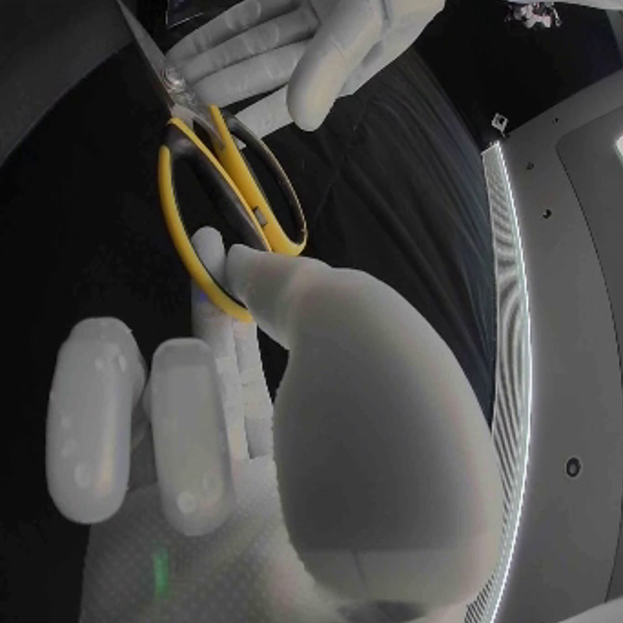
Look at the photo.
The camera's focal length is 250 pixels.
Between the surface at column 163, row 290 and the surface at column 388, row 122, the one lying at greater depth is the surface at column 388, row 122.
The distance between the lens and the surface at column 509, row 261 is 1389mm.
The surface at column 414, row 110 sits 1138mm from the camera.
